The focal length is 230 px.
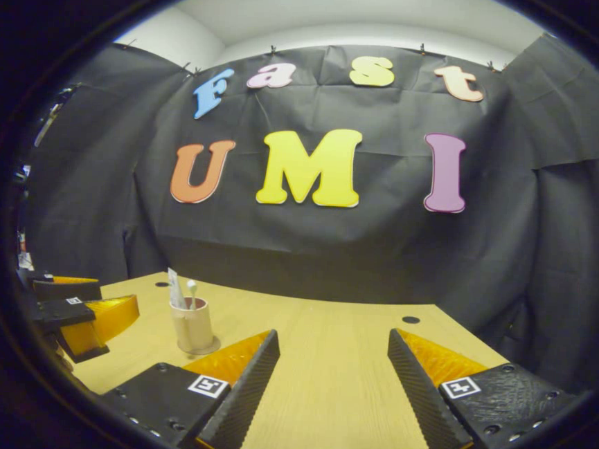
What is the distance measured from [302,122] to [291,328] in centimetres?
79.3

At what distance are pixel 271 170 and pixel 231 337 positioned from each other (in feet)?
2.028

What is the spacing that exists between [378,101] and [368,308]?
2.911 ft

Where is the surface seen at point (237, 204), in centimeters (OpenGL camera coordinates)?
(-23.0, 8.4, -78.9)

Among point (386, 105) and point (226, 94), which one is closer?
point (386, 105)

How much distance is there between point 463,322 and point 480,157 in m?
0.697

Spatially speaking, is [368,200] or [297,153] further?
[297,153]

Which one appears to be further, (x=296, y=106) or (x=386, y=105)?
(x=296, y=106)

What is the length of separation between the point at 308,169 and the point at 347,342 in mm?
615

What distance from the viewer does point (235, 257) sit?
77.3cm

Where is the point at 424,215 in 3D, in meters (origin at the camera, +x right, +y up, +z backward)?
(0.396, 0.038, -0.625)

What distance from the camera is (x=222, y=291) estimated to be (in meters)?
0.730

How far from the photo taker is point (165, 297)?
577 mm

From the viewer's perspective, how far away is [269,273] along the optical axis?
752mm

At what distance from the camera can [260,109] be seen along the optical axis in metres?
0.822

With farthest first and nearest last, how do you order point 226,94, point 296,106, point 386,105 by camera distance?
point 226,94 > point 296,106 > point 386,105

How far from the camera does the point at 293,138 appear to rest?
0.778 m

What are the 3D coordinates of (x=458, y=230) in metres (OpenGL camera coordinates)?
(0.521, -0.016, -0.594)

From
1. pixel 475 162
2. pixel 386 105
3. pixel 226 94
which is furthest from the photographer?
pixel 226 94

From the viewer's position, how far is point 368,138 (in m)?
0.707

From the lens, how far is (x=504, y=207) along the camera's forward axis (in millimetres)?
522

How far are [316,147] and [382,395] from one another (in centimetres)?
81.4

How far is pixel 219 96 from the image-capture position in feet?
2.936
